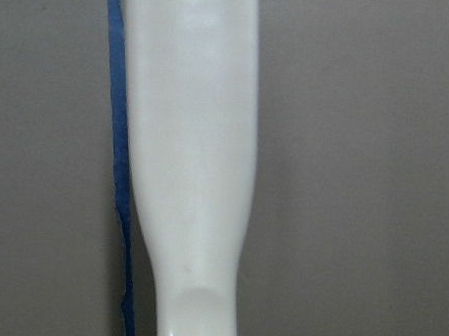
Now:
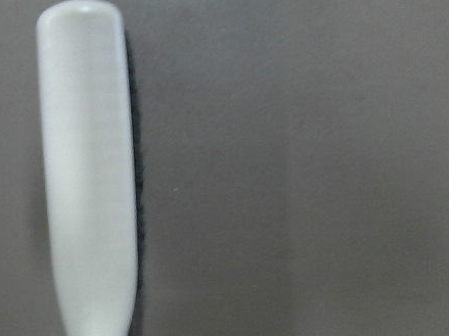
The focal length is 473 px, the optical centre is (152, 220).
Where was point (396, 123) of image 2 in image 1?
out of view
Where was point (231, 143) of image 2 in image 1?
out of view
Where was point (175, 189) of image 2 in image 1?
out of view
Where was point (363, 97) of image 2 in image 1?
out of view
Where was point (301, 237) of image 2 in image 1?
out of view
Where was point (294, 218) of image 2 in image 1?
out of view
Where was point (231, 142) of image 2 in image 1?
out of view
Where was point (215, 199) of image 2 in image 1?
out of view
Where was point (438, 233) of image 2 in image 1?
out of view
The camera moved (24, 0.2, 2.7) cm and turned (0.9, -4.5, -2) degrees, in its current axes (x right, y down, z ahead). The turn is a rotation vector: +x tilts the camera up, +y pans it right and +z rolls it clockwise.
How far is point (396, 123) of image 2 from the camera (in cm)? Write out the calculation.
Same point in image 1: out of view, so can't triangulate
Depth by eye ≈ 25.1 cm
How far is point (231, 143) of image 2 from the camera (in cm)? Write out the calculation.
Same point in image 1: out of view, so can't triangulate
Depth by eye ≈ 25.9 cm
